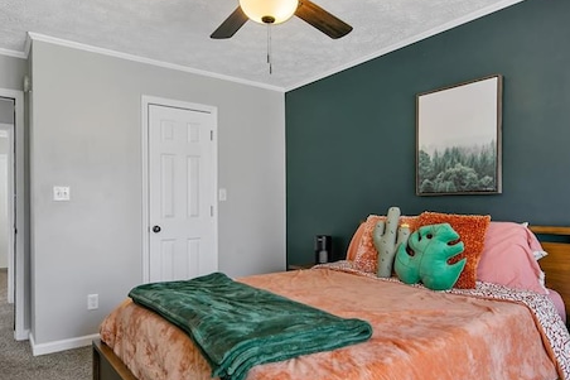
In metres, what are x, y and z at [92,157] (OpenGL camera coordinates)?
(-1.63, 0.27, -3.48)

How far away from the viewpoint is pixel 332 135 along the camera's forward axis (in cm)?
414

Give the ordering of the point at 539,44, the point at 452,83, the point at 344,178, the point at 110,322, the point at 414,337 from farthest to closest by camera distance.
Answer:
the point at 344,178 > the point at 452,83 > the point at 539,44 > the point at 110,322 > the point at 414,337

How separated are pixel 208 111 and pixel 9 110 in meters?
2.31

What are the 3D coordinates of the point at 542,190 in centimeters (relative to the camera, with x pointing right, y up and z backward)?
(164, 0, -254)

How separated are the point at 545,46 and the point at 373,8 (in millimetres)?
1115

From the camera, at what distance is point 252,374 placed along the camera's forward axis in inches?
44.3

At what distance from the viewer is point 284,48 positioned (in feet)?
11.8

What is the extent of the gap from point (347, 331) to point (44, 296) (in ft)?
9.22

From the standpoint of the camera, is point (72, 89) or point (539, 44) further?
point (72, 89)

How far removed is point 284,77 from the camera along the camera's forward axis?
4.39 metres

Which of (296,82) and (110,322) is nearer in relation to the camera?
(110,322)

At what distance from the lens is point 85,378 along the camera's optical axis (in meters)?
2.68

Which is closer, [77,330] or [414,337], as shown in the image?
[414,337]

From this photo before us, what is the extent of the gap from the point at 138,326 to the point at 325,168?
9.05ft

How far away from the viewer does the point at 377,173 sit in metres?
3.65

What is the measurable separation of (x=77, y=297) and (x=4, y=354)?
0.68m

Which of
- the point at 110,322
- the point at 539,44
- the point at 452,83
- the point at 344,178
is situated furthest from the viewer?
the point at 344,178

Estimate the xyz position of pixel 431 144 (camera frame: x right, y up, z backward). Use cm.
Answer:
(115, 35, -316)

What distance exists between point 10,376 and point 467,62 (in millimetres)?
3906

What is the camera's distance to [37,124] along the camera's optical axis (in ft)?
10.6

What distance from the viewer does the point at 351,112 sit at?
155 inches

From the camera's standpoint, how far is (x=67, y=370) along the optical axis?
281 cm
